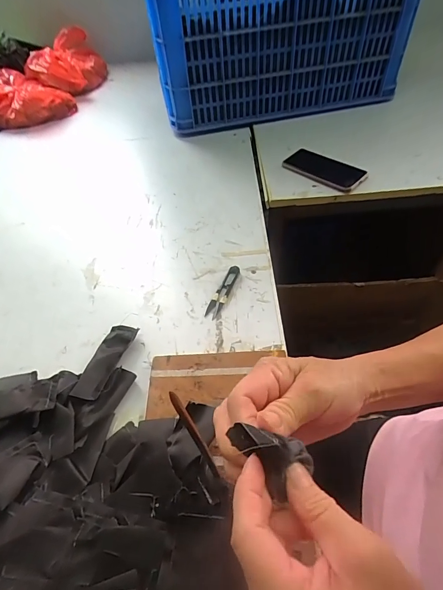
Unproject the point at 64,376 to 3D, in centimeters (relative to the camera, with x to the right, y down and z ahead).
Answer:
(-20.4, 10.6, 45.5)

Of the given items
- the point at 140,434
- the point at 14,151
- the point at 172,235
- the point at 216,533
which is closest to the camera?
the point at 216,533

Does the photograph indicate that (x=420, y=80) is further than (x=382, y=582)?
Yes

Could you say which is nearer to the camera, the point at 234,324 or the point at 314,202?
the point at 234,324

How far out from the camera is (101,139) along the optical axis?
2.976ft

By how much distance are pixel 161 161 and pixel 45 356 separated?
53.7 centimetres

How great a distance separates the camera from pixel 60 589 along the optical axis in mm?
289

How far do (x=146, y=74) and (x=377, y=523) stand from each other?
123.4cm

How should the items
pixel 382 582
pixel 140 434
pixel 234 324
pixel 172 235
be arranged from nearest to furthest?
pixel 382 582 → pixel 140 434 → pixel 234 324 → pixel 172 235

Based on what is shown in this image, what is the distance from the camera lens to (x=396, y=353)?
296mm

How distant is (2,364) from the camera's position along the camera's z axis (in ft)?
1.634

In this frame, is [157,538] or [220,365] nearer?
[157,538]

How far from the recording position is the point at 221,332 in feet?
1.663

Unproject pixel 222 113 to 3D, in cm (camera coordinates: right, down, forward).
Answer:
(0.3, -42.7, 82.5)

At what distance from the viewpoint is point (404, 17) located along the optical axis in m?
0.759

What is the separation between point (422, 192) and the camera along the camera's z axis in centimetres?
68.3

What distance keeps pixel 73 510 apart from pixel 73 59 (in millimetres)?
1201

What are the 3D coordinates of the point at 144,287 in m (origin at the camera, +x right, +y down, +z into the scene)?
(-0.126, -0.012, 0.572)

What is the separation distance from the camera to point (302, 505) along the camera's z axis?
0.184 meters

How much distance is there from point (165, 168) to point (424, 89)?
2.461ft

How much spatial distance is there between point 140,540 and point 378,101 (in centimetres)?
100.0

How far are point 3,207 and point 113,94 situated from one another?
0.557m

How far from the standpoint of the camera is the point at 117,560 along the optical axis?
1.003 ft
